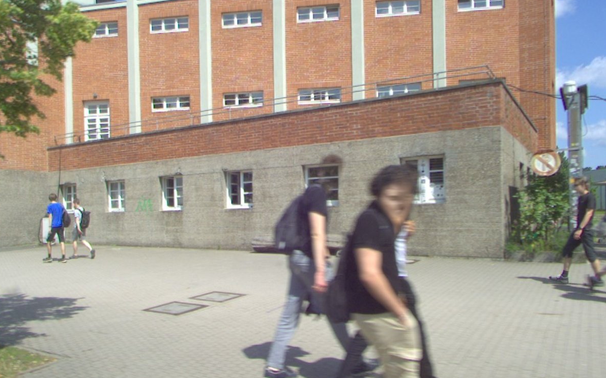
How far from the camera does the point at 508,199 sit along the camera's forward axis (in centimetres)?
1298

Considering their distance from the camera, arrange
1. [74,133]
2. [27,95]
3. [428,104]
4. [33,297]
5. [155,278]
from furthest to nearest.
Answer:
[74,133], [428,104], [155,278], [33,297], [27,95]

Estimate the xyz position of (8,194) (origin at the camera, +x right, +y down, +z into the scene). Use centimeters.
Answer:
(-1193, 21, 1933)

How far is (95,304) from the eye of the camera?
7.53 meters

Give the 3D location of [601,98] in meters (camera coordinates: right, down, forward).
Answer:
(8.55, -2.48, 15.36)

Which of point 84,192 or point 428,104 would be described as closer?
point 428,104

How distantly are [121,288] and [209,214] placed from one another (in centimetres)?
783

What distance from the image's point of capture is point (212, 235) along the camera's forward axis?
16.5 m

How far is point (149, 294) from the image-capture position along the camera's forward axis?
27.1ft

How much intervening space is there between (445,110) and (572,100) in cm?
273

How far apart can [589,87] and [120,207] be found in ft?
51.2

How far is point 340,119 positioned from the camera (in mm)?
14376

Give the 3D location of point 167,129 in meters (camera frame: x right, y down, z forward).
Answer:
(-6.03, -2.53, 21.82)

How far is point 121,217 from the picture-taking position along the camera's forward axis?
61.5 feet

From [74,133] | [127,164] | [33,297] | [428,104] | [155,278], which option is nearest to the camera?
[33,297]

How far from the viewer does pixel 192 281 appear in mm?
9737

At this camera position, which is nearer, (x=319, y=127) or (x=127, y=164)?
(x=319, y=127)

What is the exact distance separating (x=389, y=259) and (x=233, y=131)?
45.8ft

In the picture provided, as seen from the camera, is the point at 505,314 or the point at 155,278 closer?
the point at 505,314

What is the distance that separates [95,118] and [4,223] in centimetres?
595

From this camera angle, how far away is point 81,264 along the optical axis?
12.6 meters

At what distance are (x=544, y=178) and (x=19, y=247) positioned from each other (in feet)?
58.3

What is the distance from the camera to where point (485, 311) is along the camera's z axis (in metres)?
6.97
